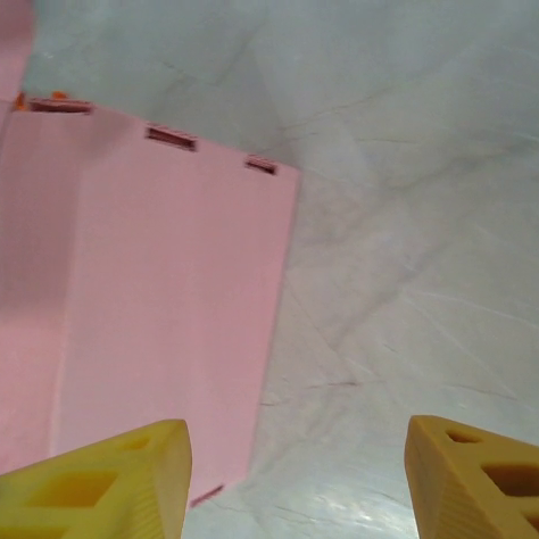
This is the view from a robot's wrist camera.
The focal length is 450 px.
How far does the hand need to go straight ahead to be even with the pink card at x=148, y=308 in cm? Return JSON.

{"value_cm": 6}

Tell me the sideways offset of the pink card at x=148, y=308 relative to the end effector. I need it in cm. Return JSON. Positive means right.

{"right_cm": -5}

